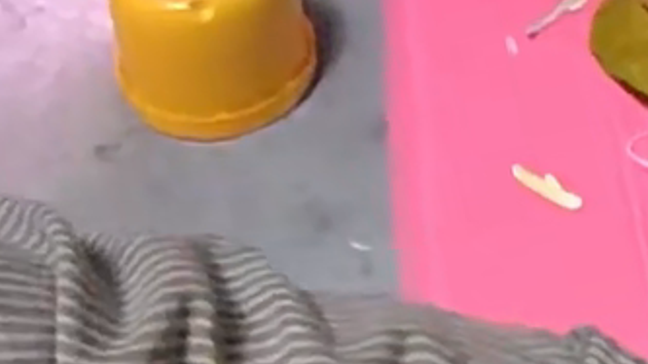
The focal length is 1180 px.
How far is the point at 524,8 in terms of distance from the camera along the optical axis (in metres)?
0.49

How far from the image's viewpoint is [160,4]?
1422mm

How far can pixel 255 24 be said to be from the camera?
140.6 centimetres

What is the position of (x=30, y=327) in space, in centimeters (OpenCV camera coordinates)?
(-6.2, 3.1, 24.9)

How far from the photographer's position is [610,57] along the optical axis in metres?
0.47

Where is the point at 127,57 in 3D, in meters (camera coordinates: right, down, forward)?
(-0.253, -0.160, 1.512)

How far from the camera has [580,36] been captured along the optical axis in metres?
0.48

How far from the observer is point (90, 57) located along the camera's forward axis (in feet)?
5.50

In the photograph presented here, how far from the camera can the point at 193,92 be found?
1.49m

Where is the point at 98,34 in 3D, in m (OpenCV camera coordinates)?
(-0.322, -0.211, 1.672)

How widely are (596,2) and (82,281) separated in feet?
1.00

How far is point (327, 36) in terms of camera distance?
1757 millimetres

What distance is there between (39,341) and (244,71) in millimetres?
1198

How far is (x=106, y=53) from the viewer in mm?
1680
